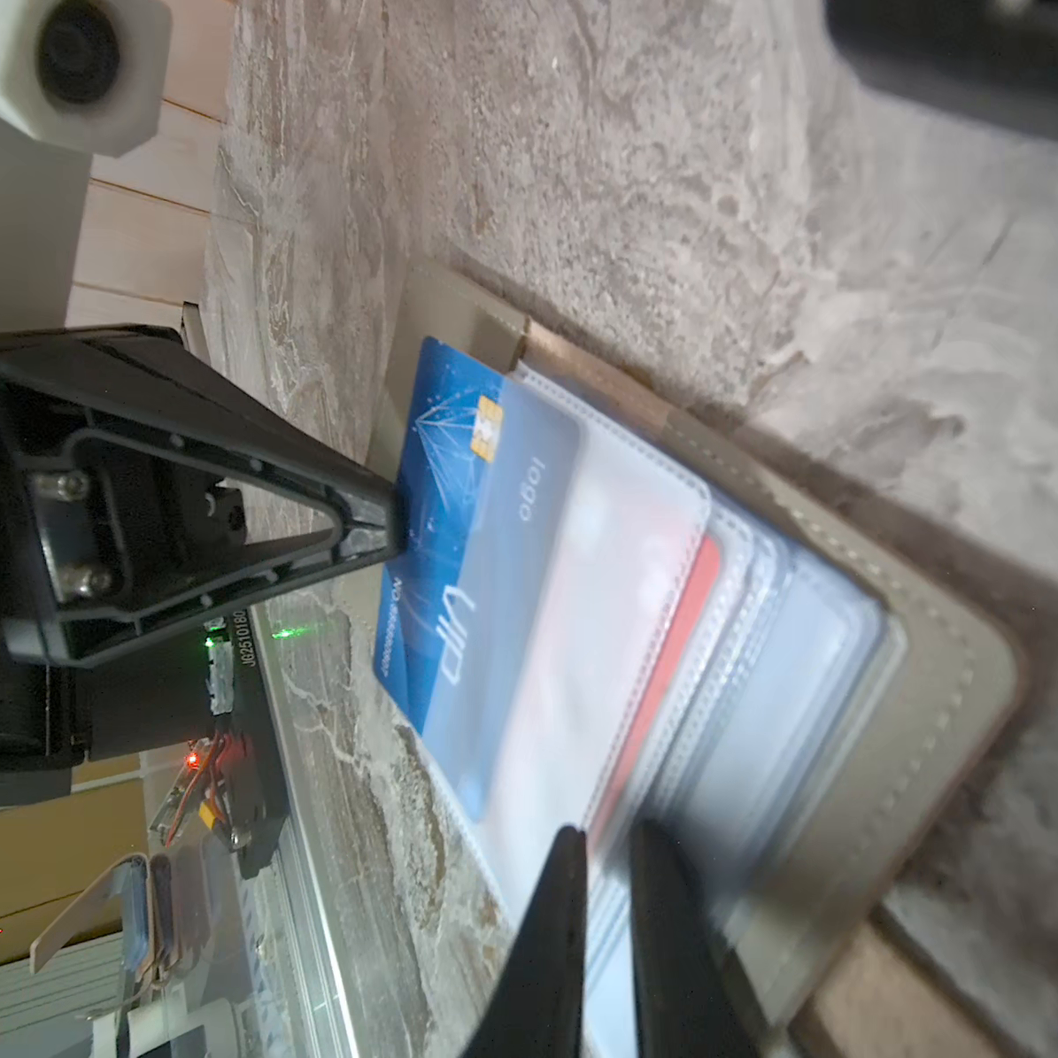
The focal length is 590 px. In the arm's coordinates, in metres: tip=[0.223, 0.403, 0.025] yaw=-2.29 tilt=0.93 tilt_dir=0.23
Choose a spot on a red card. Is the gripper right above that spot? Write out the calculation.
Red card: at (668, 671)
Spot straight below the gripper: (614, 852)
Offset right in the image ≈ 0.013 m
Offset up in the image ≈ 0.030 m
Image right, in the arm's axes = (cos(yaw), sin(yaw)) = (cos(-2.29), sin(-2.29)) = (-0.659, -0.752)
Image up, in the arm's axes = (-sin(yaw), cos(yaw)) = (0.752, -0.659)
Move = offset right · image right + offset up · image up = 0.013 · (-0.659, -0.752) + 0.030 · (0.752, -0.659) = (0.014, -0.030) m
New position = tip + move = (0.223, 0.403) + (0.014, -0.030) = (0.237, 0.373) m
Distance to move = √(0.014² + (-0.030)²) = 0.033 m
Lined up (within 0.02 m)? 0.033 ≥ 0.02, so no
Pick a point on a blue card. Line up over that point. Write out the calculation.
Blue card: at (436, 565)
Spot straight below the gripper: (614, 852)
Offset right in the image ≈ -0.055 m
Offset up in the image ≈ 0.041 m
Image right, in the arm's axes = (cos(yaw), sin(yaw)) = (cos(-2.29), sin(-2.29)) = (-0.659, -0.752)
Image up, in the arm's axes = (-sin(yaw), cos(yaw)) = (0.752, -0.659)
Move = offset right · image right + offset up · image up = -0.055 · (-0.659, -0.752) + 0.041 · (0.752, -0.659) = (0.067, 0.014) m
New position = tip + move = (0.223, 0.403) + (0.067, 0.014) = (0.290, 0.417) m
Distance to move = √(0.067² + 0.014²) = 0.068 m
Lined up already (within 0.02 m)? 0.068 ≥ 0.02, so no
